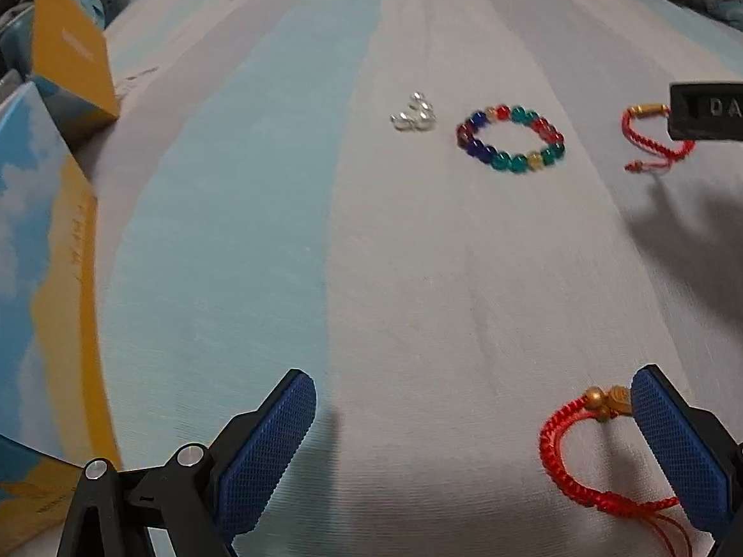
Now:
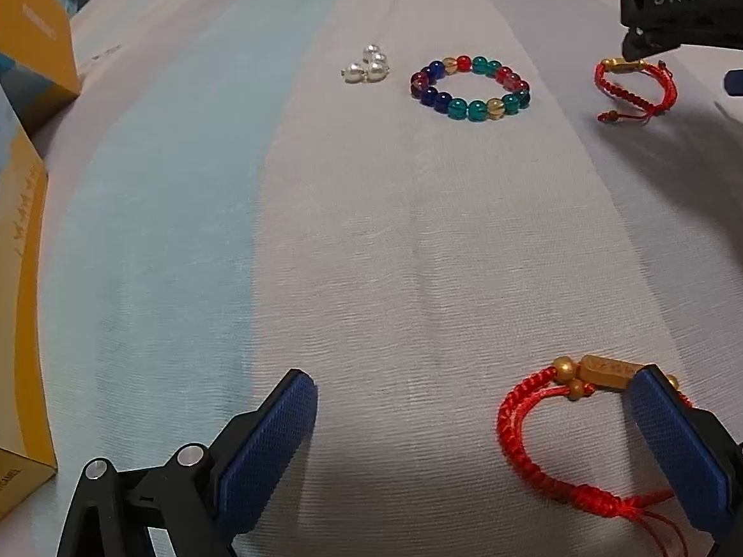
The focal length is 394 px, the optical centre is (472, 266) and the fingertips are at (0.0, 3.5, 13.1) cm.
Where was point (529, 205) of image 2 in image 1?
[566, 254]
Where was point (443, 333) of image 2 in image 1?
[496, 367]
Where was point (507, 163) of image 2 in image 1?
[546, 215]
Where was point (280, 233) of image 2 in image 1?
[349, 278]
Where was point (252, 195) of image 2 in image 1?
[317, 241]
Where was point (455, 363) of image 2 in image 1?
[506, 392]
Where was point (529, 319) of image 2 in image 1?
[566, 354]
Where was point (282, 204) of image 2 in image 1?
[348, 251]
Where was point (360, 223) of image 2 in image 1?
[421, 270]
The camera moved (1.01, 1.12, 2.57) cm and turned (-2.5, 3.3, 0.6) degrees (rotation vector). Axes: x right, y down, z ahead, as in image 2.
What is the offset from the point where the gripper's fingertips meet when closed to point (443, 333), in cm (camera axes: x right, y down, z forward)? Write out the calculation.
Match in image 1: (496, 367)
Lens distortion: small
Corrected for the turn = (496, 367) rotated by (2.5, -3.3, -0.6) degrees = (474, 349)
Parallax in x = 474 - 443 = 31 px
Pixels from centre = 474 - 472 = 2 px
Depth = (focal length * move right - pixels from centre * move ahead) / parallax = (394 * 1.01 - 2 * 2.57) / 31 = (397.94 - 5.14) / 31 = 392.8 / 31 = 12.7 cm
Right of the camera = (x - centre x) * depth / focal length = (443 - 472) * 12.7 / 394 = -0.9 cm
Down from the camera = (y - centre y) * depth / focal length = (333 - 266) * 12.7 / 394 = 2.2 cm
From the fingertips = (right, down, depth) - fingertips = (-0.9, 2.2, 12.7) - (0.0, 3.5, 13.1) = (-0.9, -1.3, -0.4) cm
Would the fingertips close on that exact spot? maybe
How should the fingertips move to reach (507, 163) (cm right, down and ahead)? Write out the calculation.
Match in image 1: (546, 215)
Lens distortion: too large to triangulate
Depth by eye ~ 16.8 cm
Right of the camera ~ 1.6 cm
Down from the camera ~ -4.5 cm
From the fingertips = (right, down, depth) - fingertips = (1.6, -4.5, 16.8) - (0.0, 3.5, 13.1) = (1.6, -8.0, 3.7) cm
Would the fingertips close on that exact spot? no
